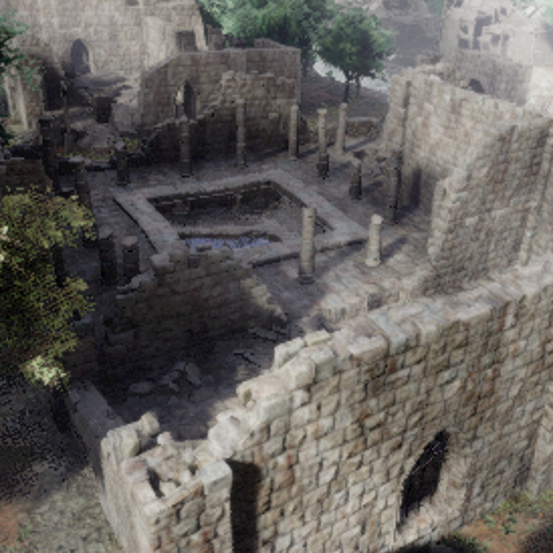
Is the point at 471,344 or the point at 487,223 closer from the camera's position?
the point at 471,344

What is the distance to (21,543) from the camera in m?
17.0

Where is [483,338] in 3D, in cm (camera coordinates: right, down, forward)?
(427, 125, 1279)

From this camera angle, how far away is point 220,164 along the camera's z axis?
3968 centimetres

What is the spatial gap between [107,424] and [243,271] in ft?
21.2

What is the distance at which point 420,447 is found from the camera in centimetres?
1351

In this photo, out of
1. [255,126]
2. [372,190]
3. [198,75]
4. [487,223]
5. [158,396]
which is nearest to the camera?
[158,396]

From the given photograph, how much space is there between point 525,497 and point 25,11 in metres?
61.6

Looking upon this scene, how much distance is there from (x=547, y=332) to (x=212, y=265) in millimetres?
10747

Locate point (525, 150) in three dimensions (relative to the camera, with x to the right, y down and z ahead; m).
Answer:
(10.29, -5.21, 25.10)

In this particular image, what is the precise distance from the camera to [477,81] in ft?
182

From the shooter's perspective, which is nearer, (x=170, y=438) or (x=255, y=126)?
(x=170, y=438)

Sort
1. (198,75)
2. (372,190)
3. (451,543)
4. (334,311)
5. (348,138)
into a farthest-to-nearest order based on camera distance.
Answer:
(198,75) → (348,138) → (372,190) → (334,311) → (451,543)

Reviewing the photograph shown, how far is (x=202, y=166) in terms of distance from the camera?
39348mm

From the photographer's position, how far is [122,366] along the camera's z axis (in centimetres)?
2102

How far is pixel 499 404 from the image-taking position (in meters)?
14.2

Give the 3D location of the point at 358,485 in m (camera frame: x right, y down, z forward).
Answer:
(1.70, 4.13, 12.98)

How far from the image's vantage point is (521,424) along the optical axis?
1515 centimetres

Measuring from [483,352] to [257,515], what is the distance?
542 cm

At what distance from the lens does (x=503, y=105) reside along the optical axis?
27.4 metres

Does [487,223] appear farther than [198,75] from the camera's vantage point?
No

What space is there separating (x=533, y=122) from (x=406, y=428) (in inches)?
661

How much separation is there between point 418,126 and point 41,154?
20313 mm
